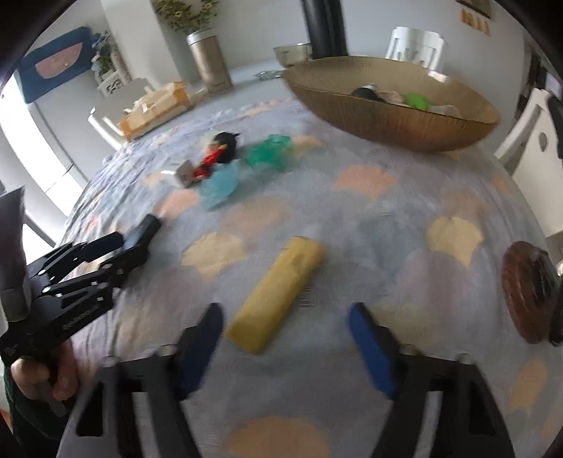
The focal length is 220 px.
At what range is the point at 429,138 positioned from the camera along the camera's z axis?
0.127m

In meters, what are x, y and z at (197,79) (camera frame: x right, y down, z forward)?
(-0.392, -0.777, 0.700)

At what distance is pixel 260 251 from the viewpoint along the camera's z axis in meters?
0.154

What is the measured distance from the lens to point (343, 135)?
0.710ft

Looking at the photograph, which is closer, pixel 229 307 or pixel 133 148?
pixel 229 307

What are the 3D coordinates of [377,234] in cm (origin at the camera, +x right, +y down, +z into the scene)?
(6.6, -1.1, 14.3)

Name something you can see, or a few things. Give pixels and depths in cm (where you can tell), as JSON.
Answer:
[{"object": "yellow bar", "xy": [277, 300], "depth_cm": 12.3}, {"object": "ribbed amber bowl", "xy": [387, 116], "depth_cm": 12.2}, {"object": "brown coaster", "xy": [524, 289]}]

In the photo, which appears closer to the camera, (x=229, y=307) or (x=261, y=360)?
(x=261, y=360)

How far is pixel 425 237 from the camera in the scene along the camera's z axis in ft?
0.438

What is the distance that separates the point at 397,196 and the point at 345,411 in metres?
0.160

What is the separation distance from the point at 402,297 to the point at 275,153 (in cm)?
16.8

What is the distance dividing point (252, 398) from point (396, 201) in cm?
17.3

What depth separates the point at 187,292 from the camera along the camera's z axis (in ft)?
0.485

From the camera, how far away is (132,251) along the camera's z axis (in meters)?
0.156

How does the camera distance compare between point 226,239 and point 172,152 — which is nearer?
point 226,239

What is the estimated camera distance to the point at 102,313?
0.109 meters

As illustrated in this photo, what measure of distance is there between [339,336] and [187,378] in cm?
8.3

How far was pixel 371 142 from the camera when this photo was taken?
0.664 ft
